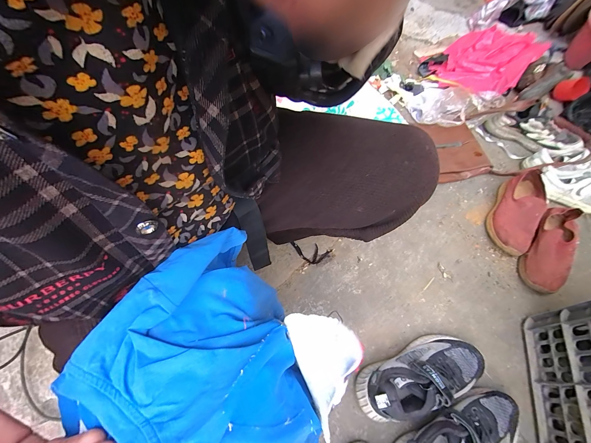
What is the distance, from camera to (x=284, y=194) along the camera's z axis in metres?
0.32

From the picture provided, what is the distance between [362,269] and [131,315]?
476 millimetres

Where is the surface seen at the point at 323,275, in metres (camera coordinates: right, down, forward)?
(0.065, 0.124, 0.581)

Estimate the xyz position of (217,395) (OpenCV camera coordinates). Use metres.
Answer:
(-0.055, 0.123, 0.181)

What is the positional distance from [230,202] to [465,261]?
56.7 cm

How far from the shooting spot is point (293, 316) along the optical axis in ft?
0.77

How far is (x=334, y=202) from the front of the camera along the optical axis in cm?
30.1

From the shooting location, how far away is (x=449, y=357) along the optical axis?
45.8 cm

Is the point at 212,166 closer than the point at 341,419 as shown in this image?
Yes

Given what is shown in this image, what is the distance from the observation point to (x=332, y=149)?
0.29 meters

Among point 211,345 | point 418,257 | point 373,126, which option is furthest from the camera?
point 418,257

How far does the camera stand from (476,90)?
0.84m

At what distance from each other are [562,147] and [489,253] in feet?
1.35

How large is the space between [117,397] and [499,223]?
0.75 metres

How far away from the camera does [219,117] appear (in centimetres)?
16.4

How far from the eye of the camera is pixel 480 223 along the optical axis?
642 millimetres

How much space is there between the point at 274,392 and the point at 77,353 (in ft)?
0.52

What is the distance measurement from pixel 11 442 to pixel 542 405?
69.8 cm

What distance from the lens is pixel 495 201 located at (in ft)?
2.20

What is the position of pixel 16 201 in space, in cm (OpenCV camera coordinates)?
(-13.5, -1.0, 12.4)

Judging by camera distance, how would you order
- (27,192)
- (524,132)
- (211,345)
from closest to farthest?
(27,192), (211,345), (524,132)

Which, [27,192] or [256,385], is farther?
[256,385]

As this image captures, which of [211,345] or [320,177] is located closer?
[211,345]
